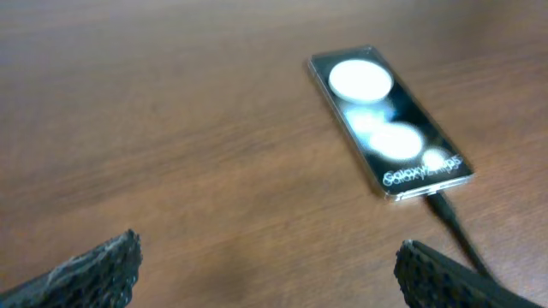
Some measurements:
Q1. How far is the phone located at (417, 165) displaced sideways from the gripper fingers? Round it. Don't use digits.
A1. Right: eleven centimetres.

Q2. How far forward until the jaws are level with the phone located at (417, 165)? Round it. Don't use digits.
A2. Eleven centimetres.

